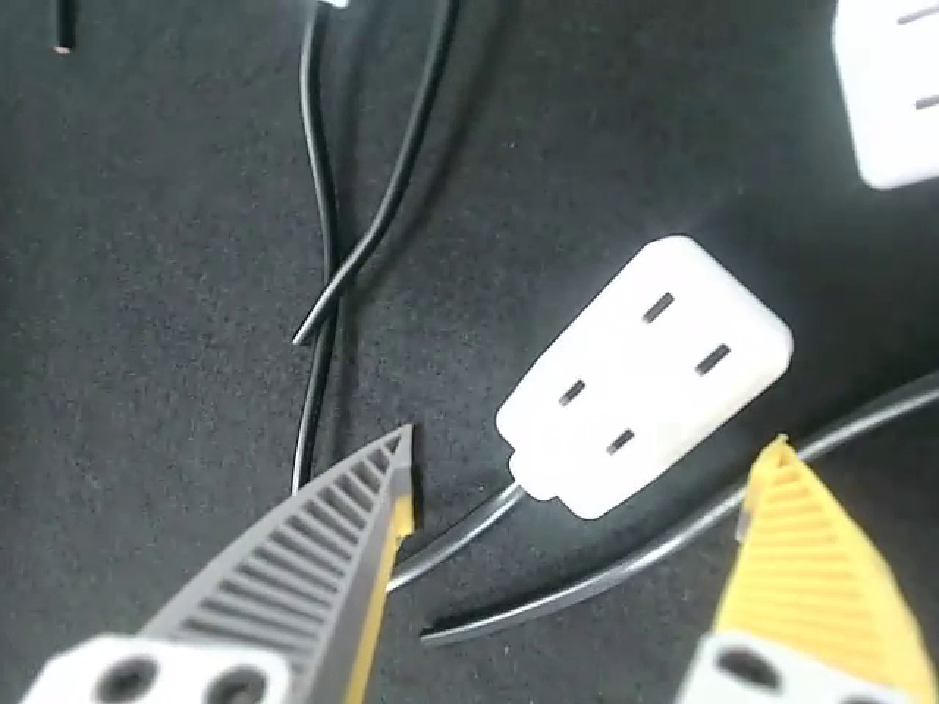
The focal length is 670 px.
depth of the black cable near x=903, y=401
The depth is 4.3 inches.

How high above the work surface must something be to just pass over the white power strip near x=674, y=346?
Its top is 0.8 inches up.

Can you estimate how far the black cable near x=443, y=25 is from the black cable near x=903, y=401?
That's roughly 4.2 inches.

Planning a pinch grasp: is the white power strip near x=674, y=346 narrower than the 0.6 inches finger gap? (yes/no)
no

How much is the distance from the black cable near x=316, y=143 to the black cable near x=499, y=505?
Roughly 3.5 inches.

